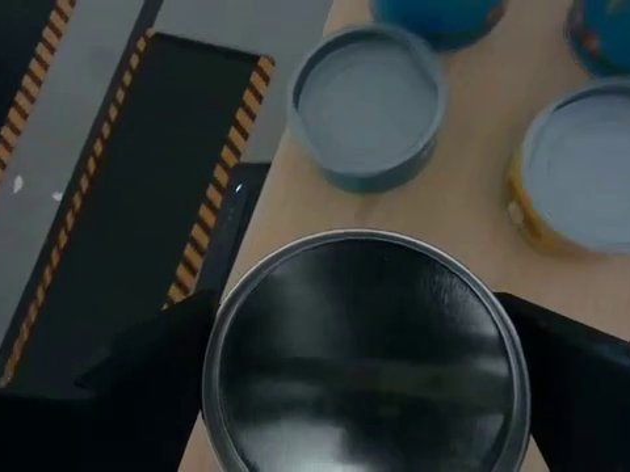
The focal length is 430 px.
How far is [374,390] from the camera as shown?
88mm

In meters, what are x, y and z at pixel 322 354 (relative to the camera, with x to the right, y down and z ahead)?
(0.002, 0.025, 0.090)

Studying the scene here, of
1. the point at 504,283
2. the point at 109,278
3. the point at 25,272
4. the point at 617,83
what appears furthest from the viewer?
the point at 25,272

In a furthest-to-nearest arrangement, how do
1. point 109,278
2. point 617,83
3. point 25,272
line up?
point 25,272, point 109,278, point 617,83

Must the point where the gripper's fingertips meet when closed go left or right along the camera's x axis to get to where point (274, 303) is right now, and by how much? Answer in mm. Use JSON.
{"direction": "left", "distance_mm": 22}

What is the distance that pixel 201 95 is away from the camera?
132.0cm

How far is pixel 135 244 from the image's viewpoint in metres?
1.261

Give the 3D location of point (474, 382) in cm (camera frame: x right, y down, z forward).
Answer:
(3.3, 3.0, 8.5)

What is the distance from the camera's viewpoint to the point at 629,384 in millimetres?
65

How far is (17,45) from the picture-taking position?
158.0cm

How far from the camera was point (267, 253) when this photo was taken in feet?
0.652

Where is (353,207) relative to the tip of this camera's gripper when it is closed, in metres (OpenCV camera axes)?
(0.005, -0.033, 0.085)

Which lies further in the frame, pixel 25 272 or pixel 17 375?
pixel 25 272

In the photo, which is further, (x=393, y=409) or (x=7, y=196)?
(x=7, y=196)

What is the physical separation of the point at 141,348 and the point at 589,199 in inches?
5.93

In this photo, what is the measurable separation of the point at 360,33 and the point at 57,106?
1.658 metres

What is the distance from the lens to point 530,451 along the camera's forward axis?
16.4 cm

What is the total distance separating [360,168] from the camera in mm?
166

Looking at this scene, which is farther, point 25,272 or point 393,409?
point 25,272

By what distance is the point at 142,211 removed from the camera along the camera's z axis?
1277 mm

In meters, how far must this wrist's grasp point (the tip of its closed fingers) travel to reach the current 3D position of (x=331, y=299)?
0.021

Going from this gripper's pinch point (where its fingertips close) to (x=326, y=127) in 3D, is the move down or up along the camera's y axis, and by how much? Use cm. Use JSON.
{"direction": "up", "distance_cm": 6.5}

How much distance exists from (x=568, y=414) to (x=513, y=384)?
11 millimetres

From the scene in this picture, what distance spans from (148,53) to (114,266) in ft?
2.316

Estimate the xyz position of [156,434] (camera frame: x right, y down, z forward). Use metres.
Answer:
(-0.027, 0.035, 0.074)

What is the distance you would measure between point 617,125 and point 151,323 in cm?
16.5

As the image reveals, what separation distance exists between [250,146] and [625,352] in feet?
4.105
